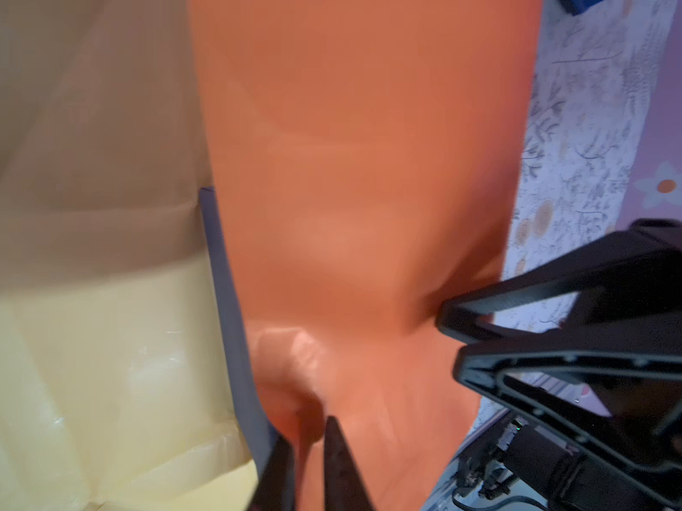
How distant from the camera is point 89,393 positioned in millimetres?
117

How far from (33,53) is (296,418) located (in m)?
0.148

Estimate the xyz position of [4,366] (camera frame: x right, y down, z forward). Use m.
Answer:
(-0.132, 0.041, 0.097)

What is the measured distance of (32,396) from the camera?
0.104 meters

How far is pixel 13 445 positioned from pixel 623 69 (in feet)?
1.886

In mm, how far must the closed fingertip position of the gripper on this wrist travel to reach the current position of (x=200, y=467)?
116

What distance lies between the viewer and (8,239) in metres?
0.092

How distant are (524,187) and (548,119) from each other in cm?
6.0

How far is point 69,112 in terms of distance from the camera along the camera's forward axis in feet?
0.314

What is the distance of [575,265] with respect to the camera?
0.124 m

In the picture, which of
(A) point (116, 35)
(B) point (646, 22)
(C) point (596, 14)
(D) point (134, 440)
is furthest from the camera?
(B) point (646, 22)

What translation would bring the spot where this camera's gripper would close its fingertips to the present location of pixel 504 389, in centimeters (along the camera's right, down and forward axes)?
(7.3, -0.4, 2.5)

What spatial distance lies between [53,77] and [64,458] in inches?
5.90

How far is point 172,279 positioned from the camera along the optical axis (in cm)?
12.7

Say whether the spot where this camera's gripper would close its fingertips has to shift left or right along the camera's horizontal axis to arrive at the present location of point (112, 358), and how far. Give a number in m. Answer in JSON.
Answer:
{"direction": "left", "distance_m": 0.095}

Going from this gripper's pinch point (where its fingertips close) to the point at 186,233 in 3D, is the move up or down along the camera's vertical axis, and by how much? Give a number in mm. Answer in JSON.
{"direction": "up", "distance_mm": 63}

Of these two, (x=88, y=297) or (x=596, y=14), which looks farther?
(x=596, y=14)

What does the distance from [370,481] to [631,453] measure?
9.9 centimetres

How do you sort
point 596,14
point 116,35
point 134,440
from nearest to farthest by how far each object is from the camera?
point 116,35
point 134,440
point 596,14

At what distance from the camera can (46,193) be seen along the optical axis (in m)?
0.096

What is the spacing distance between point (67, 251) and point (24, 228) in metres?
0.014

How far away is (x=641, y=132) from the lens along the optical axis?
1.445ft

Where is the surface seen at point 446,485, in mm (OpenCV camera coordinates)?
(127, 266, 358)

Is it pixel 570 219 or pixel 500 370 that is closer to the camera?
pixel 500 370

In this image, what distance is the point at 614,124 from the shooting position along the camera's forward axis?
380 millimetres

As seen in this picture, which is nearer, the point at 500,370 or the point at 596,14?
the point at 500,370

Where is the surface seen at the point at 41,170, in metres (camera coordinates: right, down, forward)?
(-0.109, -0.029, 0.094)
